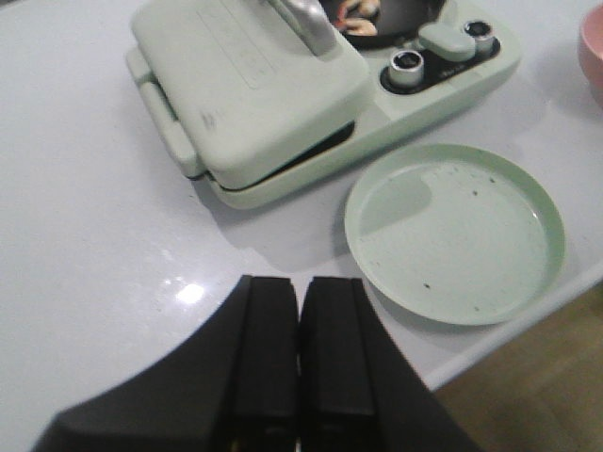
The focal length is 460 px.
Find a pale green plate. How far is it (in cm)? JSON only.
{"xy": [455, 233], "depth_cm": 41.8}
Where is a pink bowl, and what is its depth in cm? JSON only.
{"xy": [585, 52], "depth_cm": 45.8}
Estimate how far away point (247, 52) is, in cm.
42.5
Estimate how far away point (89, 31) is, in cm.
67.8
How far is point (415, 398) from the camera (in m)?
0.074
